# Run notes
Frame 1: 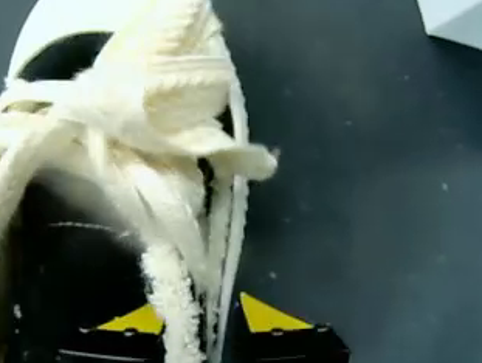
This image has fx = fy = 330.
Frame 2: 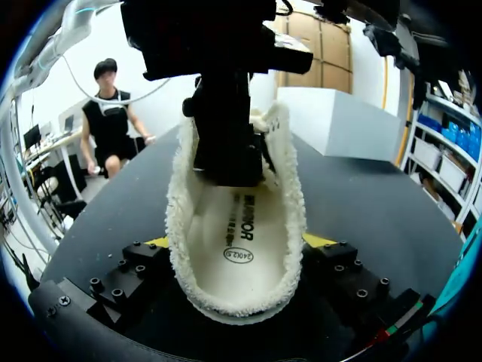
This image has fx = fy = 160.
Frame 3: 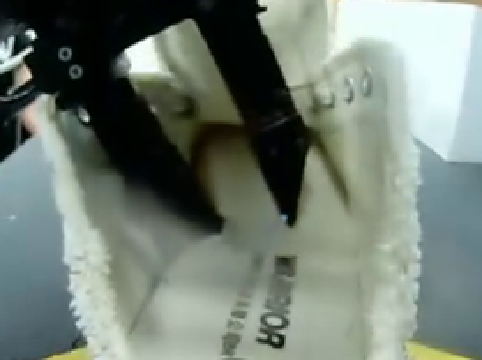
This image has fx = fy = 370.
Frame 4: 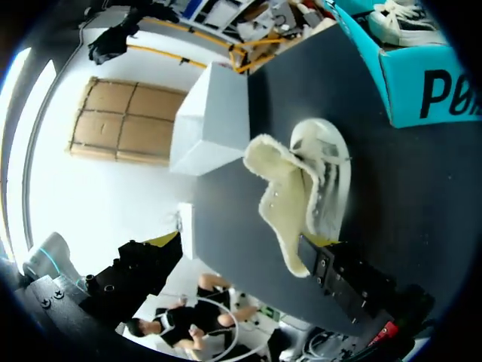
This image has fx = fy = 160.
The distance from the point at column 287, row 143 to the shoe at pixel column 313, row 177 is 0.17 m.
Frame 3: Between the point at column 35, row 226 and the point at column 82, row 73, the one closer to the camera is the point at column 82, row 73.
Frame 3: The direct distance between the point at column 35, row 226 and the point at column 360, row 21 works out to 0.48 m.
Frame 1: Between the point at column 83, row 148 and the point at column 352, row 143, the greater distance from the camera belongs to the point at column 352, row 143.
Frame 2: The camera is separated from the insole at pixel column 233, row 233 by 0.10 m.
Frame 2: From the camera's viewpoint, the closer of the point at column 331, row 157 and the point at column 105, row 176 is the point at column 331, row 157.
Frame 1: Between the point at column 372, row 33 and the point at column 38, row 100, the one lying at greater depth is the point at column 372, row 33.
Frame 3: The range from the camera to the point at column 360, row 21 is 0.48 m.
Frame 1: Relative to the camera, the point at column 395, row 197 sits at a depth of 0.17 m.
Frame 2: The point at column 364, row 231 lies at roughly 0.13 m from the camera.
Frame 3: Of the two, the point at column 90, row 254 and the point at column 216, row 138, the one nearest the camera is the point at column 90, row 254.
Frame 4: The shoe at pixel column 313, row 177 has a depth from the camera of 0.17 m.
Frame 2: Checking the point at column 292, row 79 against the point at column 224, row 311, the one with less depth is the point at column 224, row 311.
